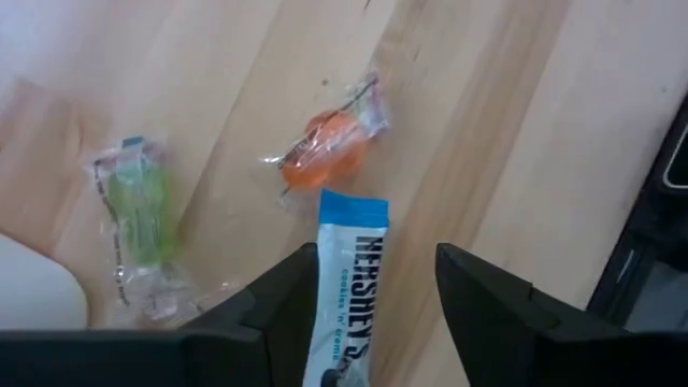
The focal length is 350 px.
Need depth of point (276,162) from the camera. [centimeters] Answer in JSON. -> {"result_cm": 15.3}
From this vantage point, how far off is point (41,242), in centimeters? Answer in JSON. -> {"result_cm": 14.9}
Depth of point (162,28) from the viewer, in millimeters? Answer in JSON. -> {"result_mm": 149}
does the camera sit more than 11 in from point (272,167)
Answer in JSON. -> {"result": false}
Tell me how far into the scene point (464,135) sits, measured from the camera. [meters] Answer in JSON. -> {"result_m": 0.157}
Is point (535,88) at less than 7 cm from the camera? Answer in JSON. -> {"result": false}
